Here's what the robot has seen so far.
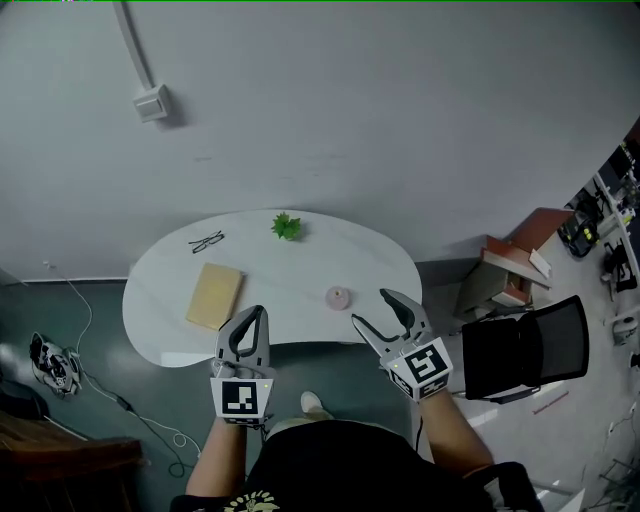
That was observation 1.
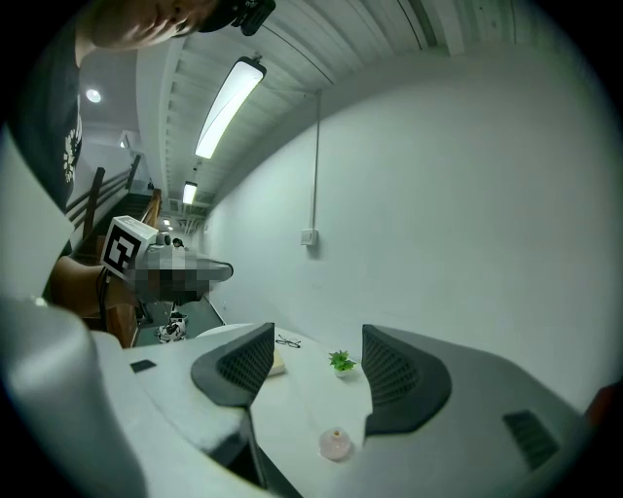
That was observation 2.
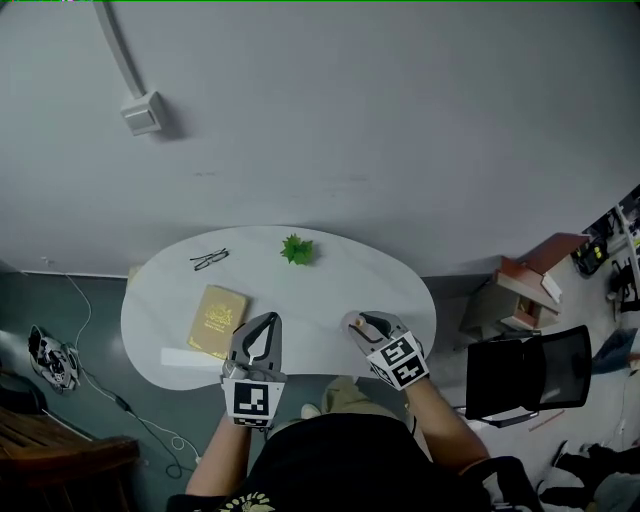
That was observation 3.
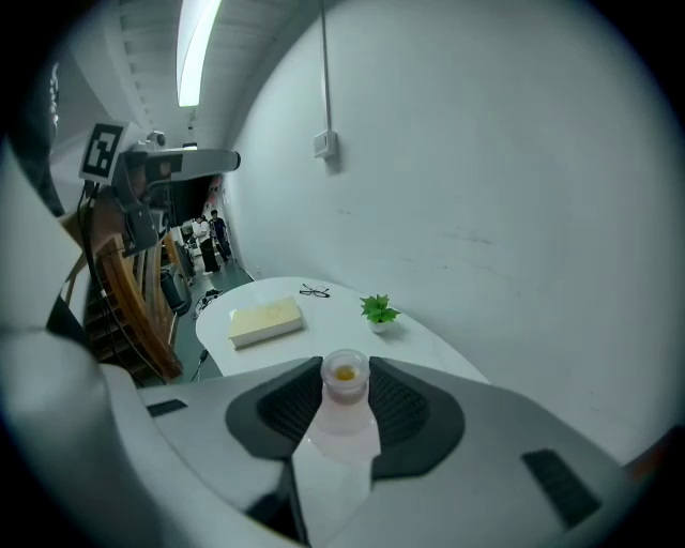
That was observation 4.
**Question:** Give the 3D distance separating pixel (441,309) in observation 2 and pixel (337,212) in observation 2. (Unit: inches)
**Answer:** 24.1 inches

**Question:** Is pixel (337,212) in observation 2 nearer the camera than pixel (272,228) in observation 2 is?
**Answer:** Yes

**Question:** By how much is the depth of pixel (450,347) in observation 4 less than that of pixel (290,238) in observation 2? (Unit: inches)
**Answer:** 23.9 inches

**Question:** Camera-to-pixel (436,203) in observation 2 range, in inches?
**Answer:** 16.7 inches

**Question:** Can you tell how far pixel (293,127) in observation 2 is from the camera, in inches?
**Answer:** 41.5 inches

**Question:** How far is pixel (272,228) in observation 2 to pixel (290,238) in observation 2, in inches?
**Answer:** 10.1 inches

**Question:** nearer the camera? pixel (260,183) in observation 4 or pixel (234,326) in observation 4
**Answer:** Pixel (234,326) in observation 4

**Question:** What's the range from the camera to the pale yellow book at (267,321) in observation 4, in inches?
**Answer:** 17.4 inches

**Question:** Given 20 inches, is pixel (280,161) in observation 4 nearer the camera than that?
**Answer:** No

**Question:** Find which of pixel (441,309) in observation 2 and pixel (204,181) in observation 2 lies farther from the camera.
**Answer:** Pixel (204,181) in observation 2

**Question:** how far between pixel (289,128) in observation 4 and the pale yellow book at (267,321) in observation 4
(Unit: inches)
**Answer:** 37.4 inches

